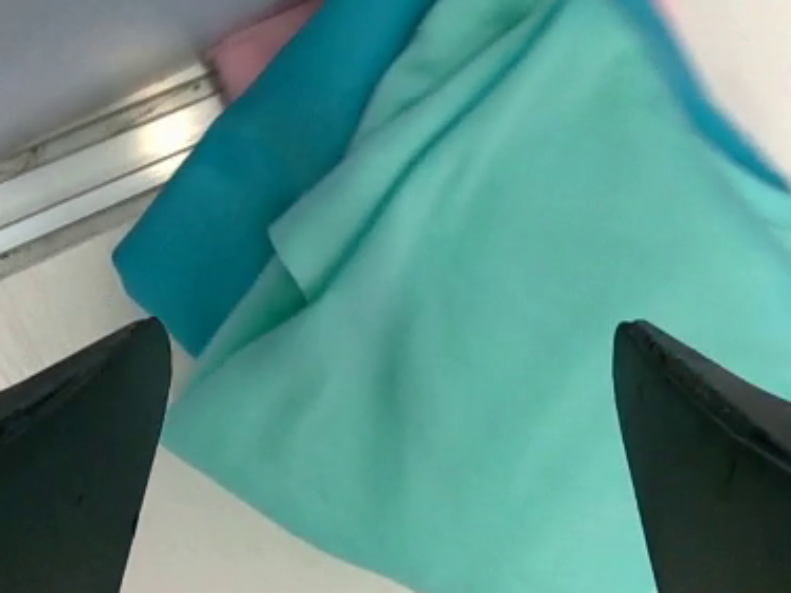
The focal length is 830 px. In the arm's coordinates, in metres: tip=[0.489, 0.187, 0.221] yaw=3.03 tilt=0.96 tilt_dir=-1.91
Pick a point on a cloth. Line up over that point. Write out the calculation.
Cloth: at (399, 395)
Where the gripper would land: (297, 309)
Gap right in the image ≈ 0.037 m
Gap up in the image ≈ -0.030 m
Image right, in the arm's axes = (cos(yaw), sin(yaw)) = (cos(3.03), sin(3.03)) = (-0.994, 0.111)
Image up, in the arm's axes = (-sin(yaw), cos(yaw)) = (-0.111, -0.994)
Move = gap right × image right + gap up × image up = 0.037 × (-0.994, 0.111) + (-0.030) × (-0.111, -0.994) = (-0.033, 0.034) m
Target = tip + move = (0.489, 0.187) + (-0.033, 0.034) = (0.456, 0.221) m
Distance to move = √((-0.033)² + 0.034²) = 0.047 m
Lined up before the move (within 0.02 m)? 0.047 ≥ 0.02, so no
